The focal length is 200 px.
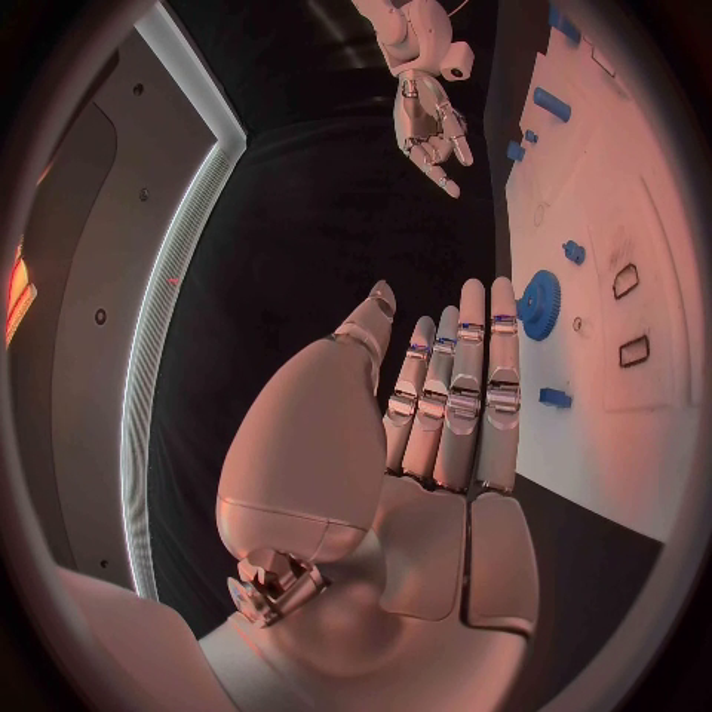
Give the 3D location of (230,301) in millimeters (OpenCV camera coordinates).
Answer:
(-615, -207, 832)

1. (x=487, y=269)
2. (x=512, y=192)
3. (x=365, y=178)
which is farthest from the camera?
(x=365, y=178)

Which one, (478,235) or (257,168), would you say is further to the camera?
(257,168)

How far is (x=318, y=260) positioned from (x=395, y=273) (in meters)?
0.30

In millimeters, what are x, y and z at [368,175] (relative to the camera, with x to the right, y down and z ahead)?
(32, -617, 736)

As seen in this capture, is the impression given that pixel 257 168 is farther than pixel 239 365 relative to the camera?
Yes

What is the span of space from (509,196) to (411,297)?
0.39 metres

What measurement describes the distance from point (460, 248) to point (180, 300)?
154.7 cm

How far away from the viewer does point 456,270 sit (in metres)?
0.60

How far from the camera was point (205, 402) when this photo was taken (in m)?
0.78

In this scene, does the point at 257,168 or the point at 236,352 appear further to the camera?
the point at 257,168

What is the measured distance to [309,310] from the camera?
71.1 cm

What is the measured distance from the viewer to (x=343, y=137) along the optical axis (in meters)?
0.82

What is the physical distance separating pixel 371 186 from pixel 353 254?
27.5 centimetres

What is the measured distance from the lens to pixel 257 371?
73.0 centimetres

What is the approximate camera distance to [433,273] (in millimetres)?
615

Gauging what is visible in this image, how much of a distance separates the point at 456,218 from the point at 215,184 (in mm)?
1596

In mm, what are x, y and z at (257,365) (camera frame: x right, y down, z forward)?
(-404, 28, 734)

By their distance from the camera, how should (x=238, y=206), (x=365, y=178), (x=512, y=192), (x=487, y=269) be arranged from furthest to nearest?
(x=238, y=206) > (x=365, y=178) > (x=487, y=269) > (x=512, y=192)

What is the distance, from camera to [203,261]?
96.9 cm

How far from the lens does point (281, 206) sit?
2.796 ft

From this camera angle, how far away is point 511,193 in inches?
10.00

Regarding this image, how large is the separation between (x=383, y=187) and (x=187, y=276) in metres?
1.27
